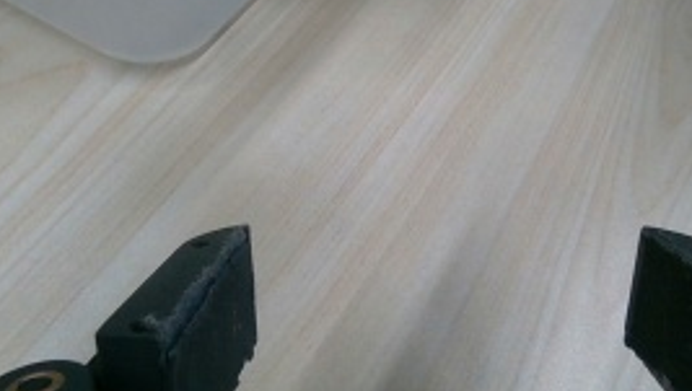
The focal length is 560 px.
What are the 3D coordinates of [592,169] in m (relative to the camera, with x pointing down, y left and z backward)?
(-0.009, -0.081, -0.179)

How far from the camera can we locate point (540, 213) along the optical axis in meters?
0.169

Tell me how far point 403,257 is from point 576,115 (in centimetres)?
8.5

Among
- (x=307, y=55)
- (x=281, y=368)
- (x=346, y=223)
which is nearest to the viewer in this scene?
(x=281, y=368)

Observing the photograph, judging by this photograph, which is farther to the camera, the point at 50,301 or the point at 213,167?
the point at 213,167

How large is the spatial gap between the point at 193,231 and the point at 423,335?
6.7 centimetres

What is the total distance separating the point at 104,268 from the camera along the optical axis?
146 mm

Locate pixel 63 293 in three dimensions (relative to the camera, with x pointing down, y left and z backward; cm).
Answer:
(2.4, 6.8, -14.2)

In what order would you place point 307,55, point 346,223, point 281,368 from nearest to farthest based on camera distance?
1. point 281,368
2. point 346,223
3. point 307,55

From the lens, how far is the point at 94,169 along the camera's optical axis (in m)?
0.159

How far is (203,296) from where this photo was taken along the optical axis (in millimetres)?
80

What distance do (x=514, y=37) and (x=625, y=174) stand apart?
64 millimetres

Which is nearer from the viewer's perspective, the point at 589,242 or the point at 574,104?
the point at 589,242

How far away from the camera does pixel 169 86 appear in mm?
175

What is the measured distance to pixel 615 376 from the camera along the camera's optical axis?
5.73 inches

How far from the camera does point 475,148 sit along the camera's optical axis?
0.178 metres

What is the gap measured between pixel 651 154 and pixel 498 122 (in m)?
0.055

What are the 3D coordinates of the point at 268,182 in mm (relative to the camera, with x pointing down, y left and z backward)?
(-3, 22, -163)

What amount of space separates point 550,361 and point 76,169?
0.454 ft

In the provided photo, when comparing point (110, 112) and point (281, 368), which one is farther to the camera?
point (110, 112)

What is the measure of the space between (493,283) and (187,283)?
3.92 inches

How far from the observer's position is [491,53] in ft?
0.653

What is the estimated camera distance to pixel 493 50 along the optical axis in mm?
200
